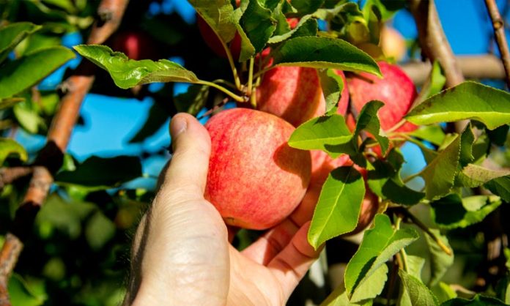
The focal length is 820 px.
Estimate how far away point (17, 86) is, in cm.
56.2
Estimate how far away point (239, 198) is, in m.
0.503
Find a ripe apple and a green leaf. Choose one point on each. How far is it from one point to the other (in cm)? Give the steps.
Ripe apple: pixel (254, 168), depth ≈ 50.0 cm
Green leaf: pixel (134, 68), depth ≈ 45.6 cm
Offset in the image plane ≈ 8.8 cm
Depth offset = 50.0 - 45.6 = 4.4 cm
Distance = √(offset in the image plane² + depth offset²) = √(8.8² + 4.4²) = 9.8 cm
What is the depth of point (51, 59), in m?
0.562
